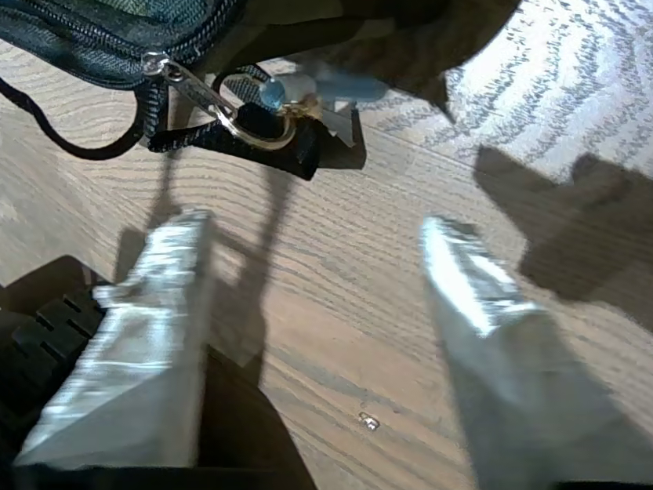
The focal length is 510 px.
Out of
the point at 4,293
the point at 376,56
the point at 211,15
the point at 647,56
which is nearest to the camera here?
the point at 211,15

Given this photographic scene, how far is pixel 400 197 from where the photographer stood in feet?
0.981

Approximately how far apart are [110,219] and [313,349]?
0.222m

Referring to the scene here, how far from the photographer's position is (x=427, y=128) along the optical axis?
0.917 ft

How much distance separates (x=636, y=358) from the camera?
0.876 ft

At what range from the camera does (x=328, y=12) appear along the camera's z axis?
0.573 feet

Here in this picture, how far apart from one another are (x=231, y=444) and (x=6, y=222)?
1.169 feet

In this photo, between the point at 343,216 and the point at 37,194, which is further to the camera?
the point at 37,194

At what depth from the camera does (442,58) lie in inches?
10.36

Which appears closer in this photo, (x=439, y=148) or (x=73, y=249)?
(x=439, y=148)

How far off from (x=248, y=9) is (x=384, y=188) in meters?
0.181

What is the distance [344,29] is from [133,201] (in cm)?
28.2

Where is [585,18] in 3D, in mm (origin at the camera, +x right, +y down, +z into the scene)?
(110, -97, 230)

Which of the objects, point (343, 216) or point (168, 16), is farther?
point (343, 216)

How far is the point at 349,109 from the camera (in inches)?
11.69

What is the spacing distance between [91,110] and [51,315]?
0.172 meters

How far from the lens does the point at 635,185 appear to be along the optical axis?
0.243m

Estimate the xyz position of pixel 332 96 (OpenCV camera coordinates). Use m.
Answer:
(0.003, -0.081, 0.282)

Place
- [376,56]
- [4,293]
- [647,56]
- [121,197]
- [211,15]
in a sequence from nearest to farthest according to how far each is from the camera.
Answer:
1. [211,15]
2. [647,56]
3. [376,56]
4. [121,197]
5. [4,293]

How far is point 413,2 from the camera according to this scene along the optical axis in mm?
225

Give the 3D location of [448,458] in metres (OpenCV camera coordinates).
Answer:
(0.081, 0.143, 0.345)

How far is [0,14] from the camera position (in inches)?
6.58

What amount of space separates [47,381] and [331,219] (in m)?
0.235
